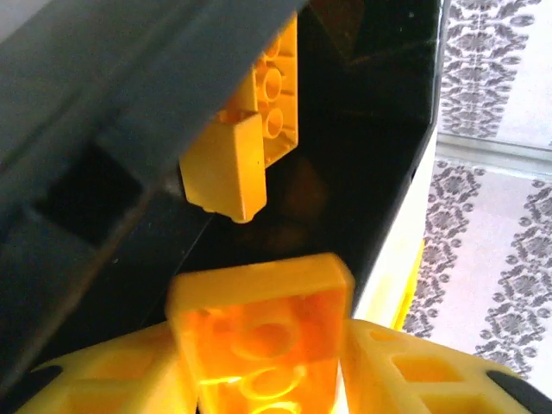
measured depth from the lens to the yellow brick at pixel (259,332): 8 centimeters.
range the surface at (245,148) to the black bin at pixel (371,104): 7 centimeters.
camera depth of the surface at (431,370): 7 centimeters.
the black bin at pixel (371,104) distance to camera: 16 centimeters.
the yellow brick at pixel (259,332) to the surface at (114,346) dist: 3 centimeters.
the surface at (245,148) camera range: 12 centimeters.
